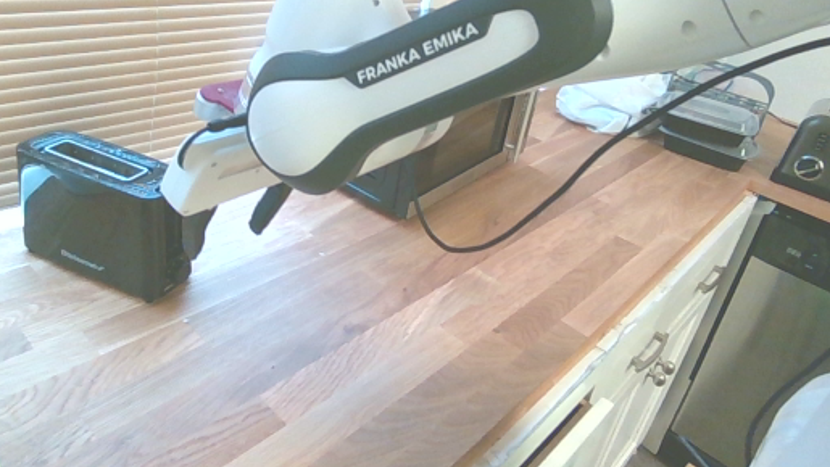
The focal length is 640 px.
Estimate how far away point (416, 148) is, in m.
0.50
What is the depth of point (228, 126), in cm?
54.2
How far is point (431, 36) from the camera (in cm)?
36.9
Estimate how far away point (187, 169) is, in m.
0.54
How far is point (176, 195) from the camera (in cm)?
55.3
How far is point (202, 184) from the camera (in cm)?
54.8
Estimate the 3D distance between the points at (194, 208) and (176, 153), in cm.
5.3
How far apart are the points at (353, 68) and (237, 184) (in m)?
0.24
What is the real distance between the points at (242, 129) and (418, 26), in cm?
24.3
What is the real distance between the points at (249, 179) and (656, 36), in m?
0.39
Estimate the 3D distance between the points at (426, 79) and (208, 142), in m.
0.24
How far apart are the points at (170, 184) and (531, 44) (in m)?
0.35
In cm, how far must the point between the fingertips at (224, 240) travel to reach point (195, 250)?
5.4
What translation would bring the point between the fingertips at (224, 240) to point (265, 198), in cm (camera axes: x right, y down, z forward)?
4.2, -4.5, 0.8
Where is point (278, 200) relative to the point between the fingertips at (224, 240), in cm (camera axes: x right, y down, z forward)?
5.8, -4.4, -0.3
